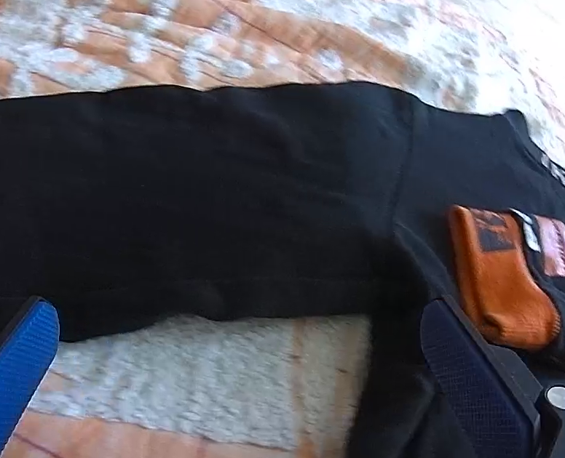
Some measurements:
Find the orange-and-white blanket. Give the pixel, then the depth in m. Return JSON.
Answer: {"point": [165, 444], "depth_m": 0.143}
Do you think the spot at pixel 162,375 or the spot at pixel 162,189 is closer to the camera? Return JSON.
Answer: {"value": "spot at pixel 162,375"}
